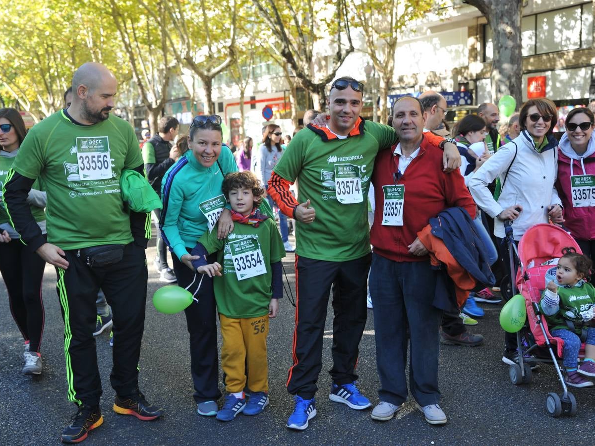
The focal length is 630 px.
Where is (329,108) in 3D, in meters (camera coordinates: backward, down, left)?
(-3.94, -0.72, -0.20)

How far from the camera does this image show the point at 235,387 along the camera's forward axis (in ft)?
13.7

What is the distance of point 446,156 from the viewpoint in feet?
12.6

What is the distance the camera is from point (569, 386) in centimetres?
432

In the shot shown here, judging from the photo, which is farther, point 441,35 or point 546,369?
point 441,35

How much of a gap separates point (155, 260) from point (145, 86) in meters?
36.3

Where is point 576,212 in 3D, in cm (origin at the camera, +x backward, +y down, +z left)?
(-486, -8, -217)

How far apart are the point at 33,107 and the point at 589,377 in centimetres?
5377

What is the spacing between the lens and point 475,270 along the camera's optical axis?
12.1 ft

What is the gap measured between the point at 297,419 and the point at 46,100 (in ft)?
146

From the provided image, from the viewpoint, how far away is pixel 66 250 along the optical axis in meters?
3.83

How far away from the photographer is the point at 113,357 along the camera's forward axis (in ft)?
13.6

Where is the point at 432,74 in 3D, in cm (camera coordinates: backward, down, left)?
(-2739, -648, -589)

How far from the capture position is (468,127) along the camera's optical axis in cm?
646

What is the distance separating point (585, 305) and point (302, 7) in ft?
68.0

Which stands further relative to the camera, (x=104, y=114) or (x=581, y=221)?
(x=581, y=221)

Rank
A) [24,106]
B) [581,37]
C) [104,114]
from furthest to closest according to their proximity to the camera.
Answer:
1. [24,106]
2. [581,37]
3. [104,114]

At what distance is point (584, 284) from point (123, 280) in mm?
3058

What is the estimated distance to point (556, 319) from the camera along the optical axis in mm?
4219

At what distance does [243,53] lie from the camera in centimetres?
2934

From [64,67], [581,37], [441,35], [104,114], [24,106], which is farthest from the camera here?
[24,106]

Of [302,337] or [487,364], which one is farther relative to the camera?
[487,364]

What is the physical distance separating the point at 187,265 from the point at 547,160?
277 cm
